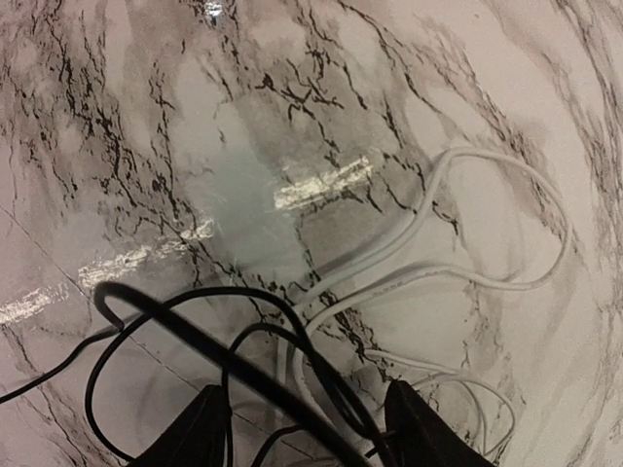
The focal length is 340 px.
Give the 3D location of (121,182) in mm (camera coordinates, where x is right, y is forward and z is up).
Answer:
(-53, 88, 14)

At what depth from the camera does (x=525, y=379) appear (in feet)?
0.385

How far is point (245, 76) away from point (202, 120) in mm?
19

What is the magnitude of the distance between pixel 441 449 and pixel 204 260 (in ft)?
0.255

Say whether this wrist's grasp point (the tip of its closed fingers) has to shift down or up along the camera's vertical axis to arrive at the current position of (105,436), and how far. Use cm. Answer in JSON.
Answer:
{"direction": "down", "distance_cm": 2.0}

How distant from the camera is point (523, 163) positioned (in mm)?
111

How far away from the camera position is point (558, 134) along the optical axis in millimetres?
116

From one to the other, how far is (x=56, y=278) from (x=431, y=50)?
0.485ft

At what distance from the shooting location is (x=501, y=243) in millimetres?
110

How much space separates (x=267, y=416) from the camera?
0.320 feet

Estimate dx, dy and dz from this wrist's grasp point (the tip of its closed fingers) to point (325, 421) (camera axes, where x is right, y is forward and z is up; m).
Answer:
(0.006, 0.008, -0.013)

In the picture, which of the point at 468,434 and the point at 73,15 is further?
the point at 468,434

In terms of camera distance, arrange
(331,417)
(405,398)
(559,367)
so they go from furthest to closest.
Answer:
(559,367) → (331,417) → (405,398)

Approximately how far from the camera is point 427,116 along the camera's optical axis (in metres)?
0.103

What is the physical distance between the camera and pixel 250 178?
0.309ft

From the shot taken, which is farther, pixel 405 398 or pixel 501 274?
pixel 501 274

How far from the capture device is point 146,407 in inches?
3.57

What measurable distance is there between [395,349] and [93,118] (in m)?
0.121

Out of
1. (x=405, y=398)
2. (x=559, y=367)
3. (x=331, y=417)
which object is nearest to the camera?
(x=405, y=398)

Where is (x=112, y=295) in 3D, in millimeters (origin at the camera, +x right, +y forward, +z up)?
(-57, 88, -19)

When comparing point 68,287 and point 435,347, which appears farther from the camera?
point 435,347

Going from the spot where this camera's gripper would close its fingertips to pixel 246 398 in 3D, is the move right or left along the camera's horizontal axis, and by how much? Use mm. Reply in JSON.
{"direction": "left", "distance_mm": 19}

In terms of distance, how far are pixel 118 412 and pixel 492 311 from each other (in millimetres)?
138

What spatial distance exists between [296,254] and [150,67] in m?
0.073

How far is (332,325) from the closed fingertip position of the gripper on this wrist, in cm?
2.5

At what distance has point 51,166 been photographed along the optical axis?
0.083 metres

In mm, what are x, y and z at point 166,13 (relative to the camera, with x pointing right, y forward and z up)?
(-44, 87, 71)
